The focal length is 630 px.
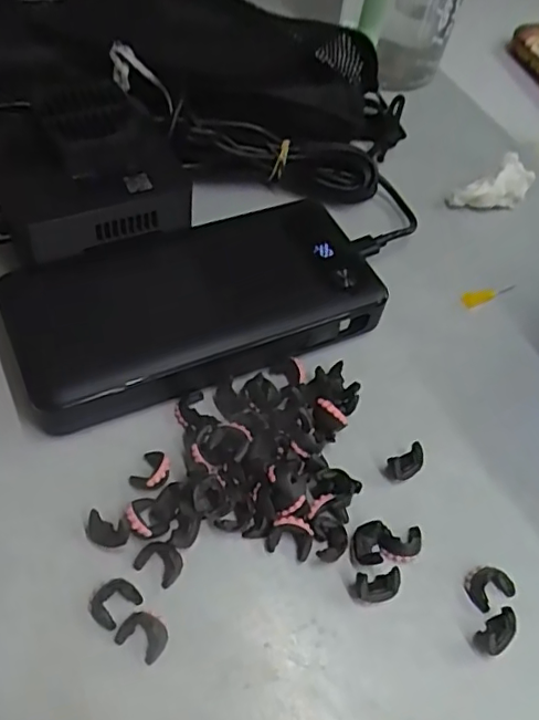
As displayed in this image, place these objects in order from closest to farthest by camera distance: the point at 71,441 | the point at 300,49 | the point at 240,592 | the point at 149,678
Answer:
the point at 149,678, the point at 240,592, the point at 71,441, the point at 300,49

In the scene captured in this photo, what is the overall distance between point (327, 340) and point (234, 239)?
2.81 inches

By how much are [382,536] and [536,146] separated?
0.303 m

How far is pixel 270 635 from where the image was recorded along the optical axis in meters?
0.211

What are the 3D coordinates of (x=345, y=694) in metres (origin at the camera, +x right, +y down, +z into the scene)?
(0.025, 0.109, 0.204)

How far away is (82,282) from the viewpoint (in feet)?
0.921

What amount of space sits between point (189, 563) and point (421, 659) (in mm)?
86

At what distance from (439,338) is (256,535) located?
0.131m

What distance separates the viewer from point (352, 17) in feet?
1.412

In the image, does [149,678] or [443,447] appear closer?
[149,678]

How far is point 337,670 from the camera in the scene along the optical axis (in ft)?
0.681

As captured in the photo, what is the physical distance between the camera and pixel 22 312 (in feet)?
0.893

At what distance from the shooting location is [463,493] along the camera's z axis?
0.250 meters

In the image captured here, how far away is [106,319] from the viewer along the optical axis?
0.303 metres

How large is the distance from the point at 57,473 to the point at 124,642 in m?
0.067

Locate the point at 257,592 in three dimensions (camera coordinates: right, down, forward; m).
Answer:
(-0.004, 0.081, 0.219)

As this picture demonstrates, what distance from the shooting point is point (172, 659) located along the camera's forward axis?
0.664ft

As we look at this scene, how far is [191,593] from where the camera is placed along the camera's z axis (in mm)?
216

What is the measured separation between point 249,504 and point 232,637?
4.5 centimetres

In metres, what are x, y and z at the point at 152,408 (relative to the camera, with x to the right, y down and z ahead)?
(-0.047, 0.020, 0.255)

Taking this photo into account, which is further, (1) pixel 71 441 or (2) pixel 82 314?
(2) pixel 82 314

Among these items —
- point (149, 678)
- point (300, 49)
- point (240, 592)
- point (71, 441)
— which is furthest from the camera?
point (300, 49)
